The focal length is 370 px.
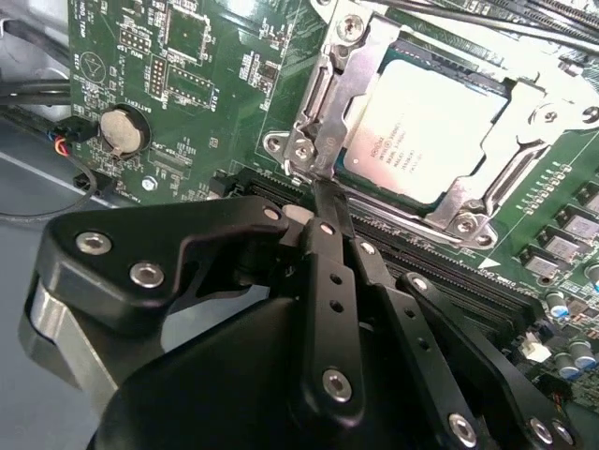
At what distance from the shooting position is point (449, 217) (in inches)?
5.70

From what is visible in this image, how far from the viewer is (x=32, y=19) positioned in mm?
171

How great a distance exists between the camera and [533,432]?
7.4 centimetres

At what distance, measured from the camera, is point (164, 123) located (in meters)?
0.163

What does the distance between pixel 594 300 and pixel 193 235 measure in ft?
0.549

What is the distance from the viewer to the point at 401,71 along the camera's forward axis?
120mm

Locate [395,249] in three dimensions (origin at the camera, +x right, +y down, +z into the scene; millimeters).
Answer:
(43, 12, 163)

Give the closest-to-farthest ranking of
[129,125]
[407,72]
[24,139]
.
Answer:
1. [407,72]
2. [129,125]
3. [24,139]

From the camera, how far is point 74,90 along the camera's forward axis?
16.7cm

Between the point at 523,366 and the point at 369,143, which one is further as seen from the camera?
the point at 523,366

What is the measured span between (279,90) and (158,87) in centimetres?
5.3

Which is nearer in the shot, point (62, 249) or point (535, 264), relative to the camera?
point (62, 249)

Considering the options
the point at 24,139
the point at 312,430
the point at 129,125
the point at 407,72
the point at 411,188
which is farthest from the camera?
the point at 24,139

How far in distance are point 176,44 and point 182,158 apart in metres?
0.049

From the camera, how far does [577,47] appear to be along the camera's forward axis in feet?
0.362

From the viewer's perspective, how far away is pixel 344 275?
9.7 cm

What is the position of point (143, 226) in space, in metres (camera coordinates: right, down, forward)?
(-0.034, 0.001, 0.081)

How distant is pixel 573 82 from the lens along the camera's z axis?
115 mm

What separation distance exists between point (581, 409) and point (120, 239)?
0.761ft

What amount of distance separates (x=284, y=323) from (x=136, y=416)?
0.036 meters

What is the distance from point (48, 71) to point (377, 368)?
0.206 metres

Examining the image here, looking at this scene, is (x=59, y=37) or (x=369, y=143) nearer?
(x=369, y=143)

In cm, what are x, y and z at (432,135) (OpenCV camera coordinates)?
(4.7, -3.1, 12.9)
